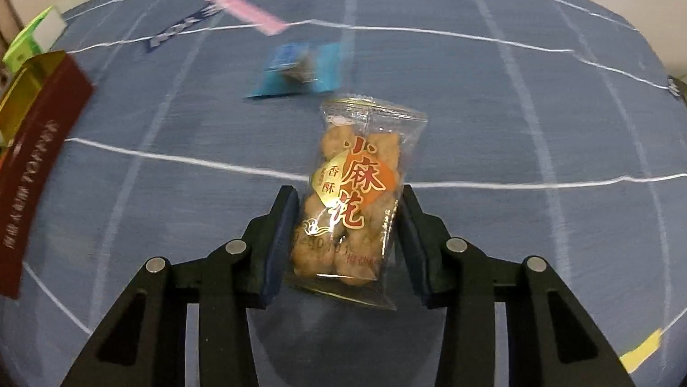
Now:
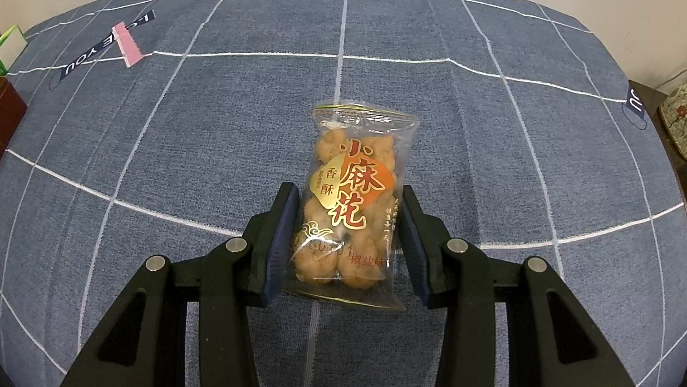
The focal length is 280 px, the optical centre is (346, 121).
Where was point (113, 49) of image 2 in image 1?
[227, 17]
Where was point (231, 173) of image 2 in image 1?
[467, 135]
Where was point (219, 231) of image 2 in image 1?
[477, 186]
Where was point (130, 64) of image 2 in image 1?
[269, 32]
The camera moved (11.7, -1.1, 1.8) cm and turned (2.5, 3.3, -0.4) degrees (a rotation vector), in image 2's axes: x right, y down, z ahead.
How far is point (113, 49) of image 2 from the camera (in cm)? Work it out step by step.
Same point in image 1: (227, 17)
Lens distortion: too large to triangulate
Depth by eye ≈ 20.5 cm
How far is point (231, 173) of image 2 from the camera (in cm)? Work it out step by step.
Same point in image 1: (467, 135)
Lens distortion: too large to triangulate
Depth by eye ≈ 13.2 cm
